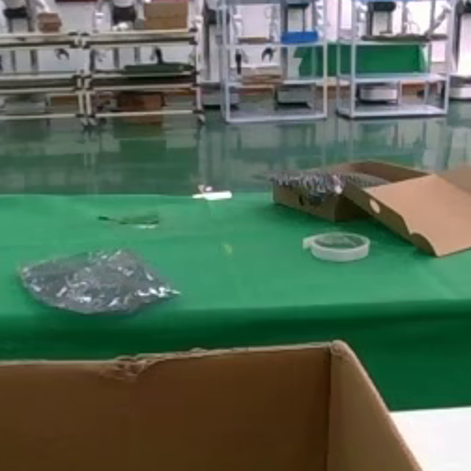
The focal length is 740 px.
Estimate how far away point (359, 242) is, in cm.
109.5
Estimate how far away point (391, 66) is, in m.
6.05
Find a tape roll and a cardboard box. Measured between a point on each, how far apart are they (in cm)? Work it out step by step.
Tape roll: at (335, 245), depth ≈ 109.2 cm
Cardboard box: at (455, 210), depth ≈ 116.9 cm
Offset in the image plane ≈ 21.4 cm
Depth offset = 116.9 - 109.2 = 7.7 cm
Distance = sqrt(offset in the image plane^2 + depth offset^2) = sqrt(21.4^2 + 7.7^2) = 22.7 cm
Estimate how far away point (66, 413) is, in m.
0.38
